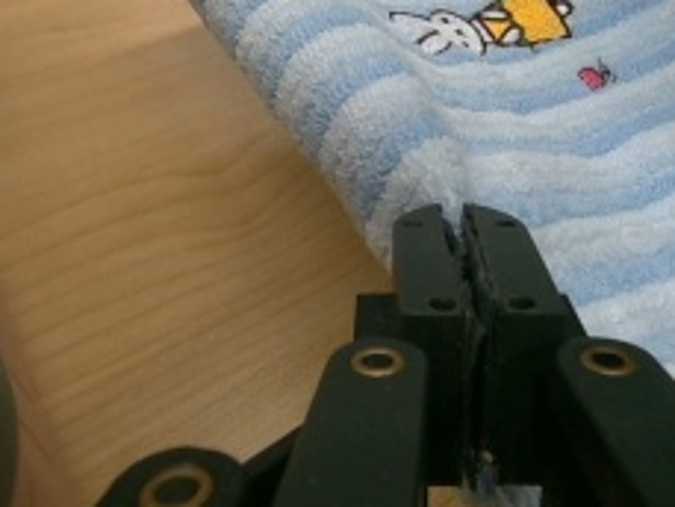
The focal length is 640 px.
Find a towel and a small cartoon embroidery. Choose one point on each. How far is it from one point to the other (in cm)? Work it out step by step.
Towel: at (470, 19), depth ~ 19.3 cm
Small cartoon embroidery: at (523, 22), depth ~ 19.3 cm
Difference across the image ~ 1.6 cm
Depth difference = 19.3 - 19.3 = 0.0 cm
Distance = sqrt(difference across the image**2 + depth difference**2) = sqrt(1.6**2 + 0.0**2) = 1.6 cm
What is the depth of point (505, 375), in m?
0.08
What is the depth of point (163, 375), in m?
0.17
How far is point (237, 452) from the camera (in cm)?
16.2
